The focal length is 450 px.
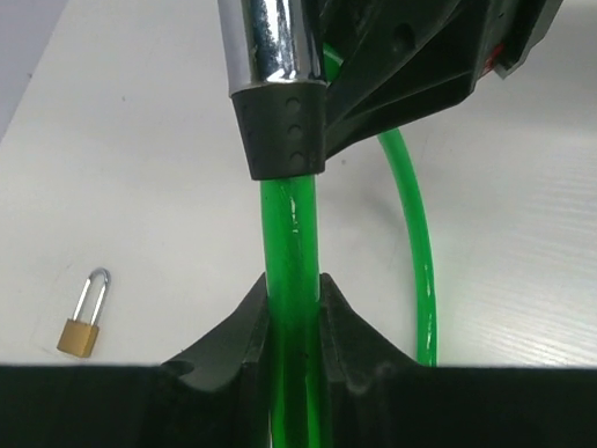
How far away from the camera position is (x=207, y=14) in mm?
434

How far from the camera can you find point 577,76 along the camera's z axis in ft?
0.95

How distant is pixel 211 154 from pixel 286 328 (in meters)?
0.30

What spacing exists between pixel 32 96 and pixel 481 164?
18.69 inches

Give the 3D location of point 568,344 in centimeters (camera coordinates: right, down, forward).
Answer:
(15.3, 6.8, 24.9)

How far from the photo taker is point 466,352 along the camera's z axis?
0.875 feet

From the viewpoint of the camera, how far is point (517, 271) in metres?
0.27

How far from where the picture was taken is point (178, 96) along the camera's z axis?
41.7 centimetres

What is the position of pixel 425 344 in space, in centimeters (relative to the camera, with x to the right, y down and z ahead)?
(7.7, 7.4, 27.2)

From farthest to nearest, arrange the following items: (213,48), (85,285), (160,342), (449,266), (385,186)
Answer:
(213,48)
(85,285)
(160,342)
(385,186)
(449,266)

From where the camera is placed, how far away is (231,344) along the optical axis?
8.7 cm

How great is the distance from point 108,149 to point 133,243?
0.11 m

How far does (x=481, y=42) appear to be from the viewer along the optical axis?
138 mm

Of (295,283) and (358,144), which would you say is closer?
(295,283)

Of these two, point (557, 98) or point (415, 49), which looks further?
point (557, 98)

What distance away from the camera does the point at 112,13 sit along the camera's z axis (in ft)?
1.61

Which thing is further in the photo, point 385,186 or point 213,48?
point 213,48

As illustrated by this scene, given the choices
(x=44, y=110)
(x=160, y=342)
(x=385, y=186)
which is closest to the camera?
(x=385, y=186)

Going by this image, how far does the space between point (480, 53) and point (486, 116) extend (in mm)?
175

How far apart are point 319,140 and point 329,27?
7.4 centimetres

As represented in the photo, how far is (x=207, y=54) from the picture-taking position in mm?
419

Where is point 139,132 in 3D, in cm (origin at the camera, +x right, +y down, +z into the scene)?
(-14.9, -8.5, 42.2)

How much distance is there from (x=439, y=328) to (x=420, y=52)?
18.0 centimetres
